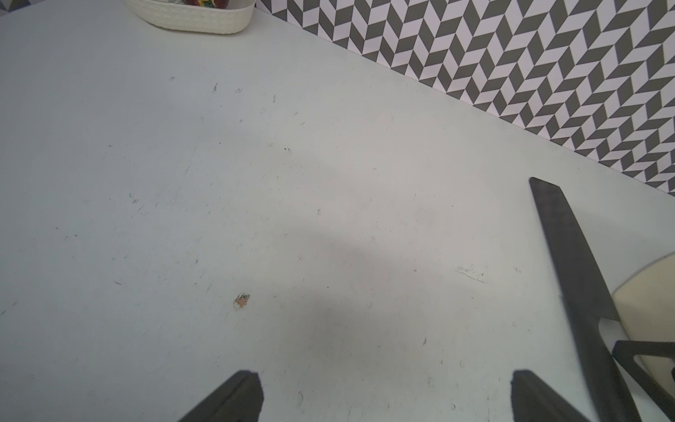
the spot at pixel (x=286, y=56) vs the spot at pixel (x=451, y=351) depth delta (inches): 7
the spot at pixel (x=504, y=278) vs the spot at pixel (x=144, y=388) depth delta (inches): 4
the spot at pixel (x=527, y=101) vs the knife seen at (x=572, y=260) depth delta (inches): 5
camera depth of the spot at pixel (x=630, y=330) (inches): 10
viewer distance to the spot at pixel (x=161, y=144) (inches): 10
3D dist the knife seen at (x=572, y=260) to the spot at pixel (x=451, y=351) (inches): 8
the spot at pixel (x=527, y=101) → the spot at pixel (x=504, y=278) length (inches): 12
